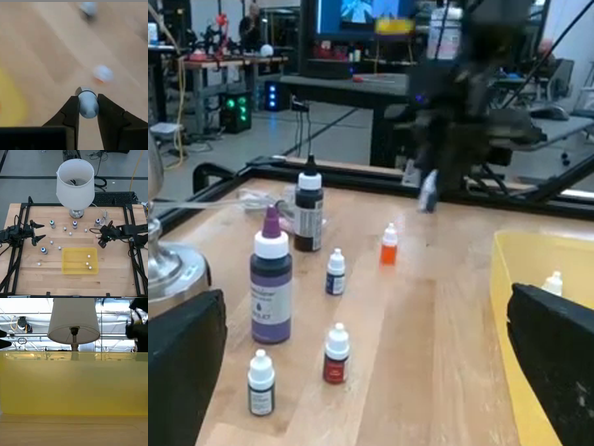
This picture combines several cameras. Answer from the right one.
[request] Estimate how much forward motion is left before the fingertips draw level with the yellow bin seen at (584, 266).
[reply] 29.7 centimeters
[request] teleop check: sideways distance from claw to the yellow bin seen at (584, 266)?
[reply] right 25.6 centimeters
